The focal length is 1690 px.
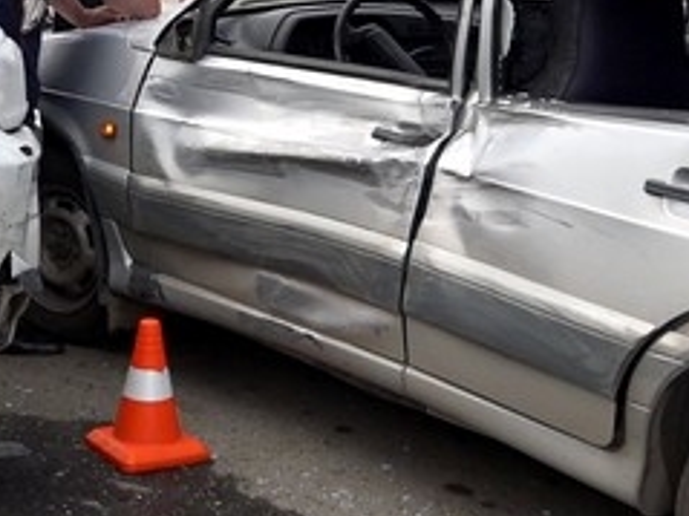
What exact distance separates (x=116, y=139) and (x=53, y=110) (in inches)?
15.1

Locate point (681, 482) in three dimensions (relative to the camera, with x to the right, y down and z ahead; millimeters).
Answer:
(643, 434, 3458)

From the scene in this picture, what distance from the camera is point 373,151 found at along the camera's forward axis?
403cm

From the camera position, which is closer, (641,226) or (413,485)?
(641,226)

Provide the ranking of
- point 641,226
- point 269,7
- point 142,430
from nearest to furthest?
point 641,226 < point 142,430 < point 269,7

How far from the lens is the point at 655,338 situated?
11.1 feet

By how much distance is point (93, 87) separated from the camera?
16.4 feet

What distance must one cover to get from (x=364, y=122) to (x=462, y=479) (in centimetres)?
96

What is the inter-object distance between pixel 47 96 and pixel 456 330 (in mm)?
1907

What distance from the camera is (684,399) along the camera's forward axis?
11.3 feet

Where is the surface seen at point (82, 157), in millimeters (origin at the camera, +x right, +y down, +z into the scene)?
(-776, -300, 4991)

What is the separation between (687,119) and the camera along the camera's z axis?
349cm

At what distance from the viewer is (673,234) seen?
3356 mm

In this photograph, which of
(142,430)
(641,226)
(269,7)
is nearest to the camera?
(641,226)

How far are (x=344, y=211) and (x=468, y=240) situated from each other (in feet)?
1.36

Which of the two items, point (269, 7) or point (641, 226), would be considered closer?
point (641, 226)

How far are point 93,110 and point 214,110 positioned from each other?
1.91ft

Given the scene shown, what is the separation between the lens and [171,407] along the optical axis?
434 centimetres

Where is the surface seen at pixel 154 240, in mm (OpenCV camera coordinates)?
(-531, -47, 4733)

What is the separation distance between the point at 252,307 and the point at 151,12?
4.29 feet

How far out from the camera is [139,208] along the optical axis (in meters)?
4.75

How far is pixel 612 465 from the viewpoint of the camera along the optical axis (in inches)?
141
